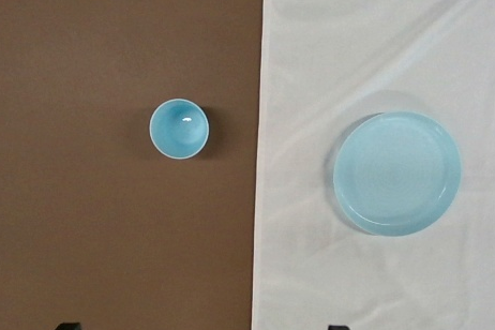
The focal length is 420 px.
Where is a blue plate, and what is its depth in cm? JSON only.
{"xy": [398, 173], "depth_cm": 61.4}
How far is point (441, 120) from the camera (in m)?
0.602
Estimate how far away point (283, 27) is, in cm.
58.4
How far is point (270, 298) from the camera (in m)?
0.661
